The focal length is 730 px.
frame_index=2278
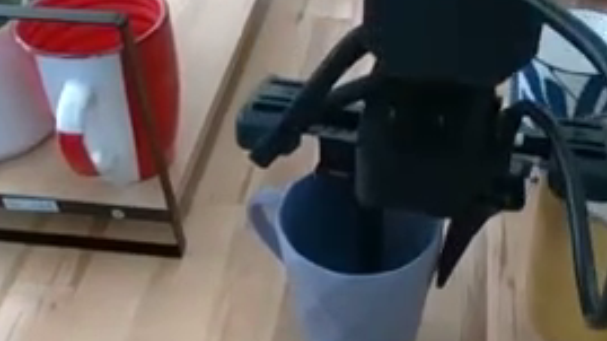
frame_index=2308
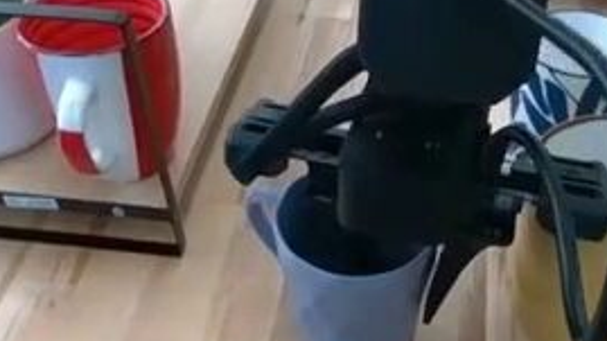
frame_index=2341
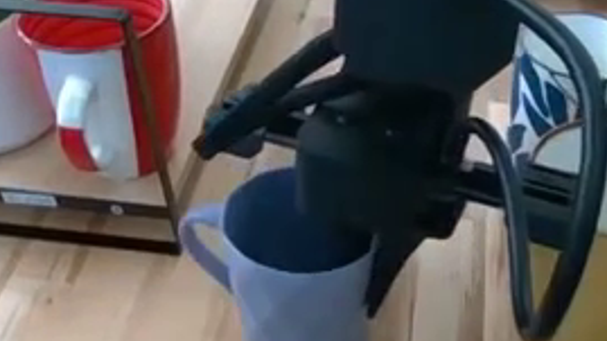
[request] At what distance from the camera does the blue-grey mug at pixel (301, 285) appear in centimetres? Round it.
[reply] approx. 35 cm
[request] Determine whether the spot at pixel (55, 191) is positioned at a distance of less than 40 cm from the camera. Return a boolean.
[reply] false
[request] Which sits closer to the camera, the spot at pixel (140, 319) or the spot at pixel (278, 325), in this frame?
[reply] the spot at pixel (278, 325)
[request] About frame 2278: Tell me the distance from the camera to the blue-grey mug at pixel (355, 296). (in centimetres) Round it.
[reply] approx. 36 cm
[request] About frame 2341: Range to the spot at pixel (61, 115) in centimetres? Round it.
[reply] approx. 41 cm
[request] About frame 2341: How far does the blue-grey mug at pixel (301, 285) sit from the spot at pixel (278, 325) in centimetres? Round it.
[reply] approx. 4 cm
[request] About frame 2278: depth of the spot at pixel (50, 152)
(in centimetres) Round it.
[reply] approx. 52 cm
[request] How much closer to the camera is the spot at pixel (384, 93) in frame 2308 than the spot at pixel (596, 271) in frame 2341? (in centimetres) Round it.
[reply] 10 cm
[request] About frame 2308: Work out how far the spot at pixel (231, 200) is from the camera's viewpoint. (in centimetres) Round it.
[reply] approx. 54 cm
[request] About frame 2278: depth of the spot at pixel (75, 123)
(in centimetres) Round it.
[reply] approx. 41 cm
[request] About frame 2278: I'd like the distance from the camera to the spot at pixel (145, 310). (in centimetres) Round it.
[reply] approx. 47 cm
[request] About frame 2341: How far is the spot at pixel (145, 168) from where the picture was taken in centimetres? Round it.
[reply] approx. 48 cm
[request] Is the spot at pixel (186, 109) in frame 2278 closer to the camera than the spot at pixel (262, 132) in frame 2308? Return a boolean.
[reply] false
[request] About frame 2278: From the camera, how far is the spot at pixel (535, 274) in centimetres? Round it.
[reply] approx. 42 cm
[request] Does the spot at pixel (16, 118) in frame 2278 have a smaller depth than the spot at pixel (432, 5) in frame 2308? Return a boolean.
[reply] false
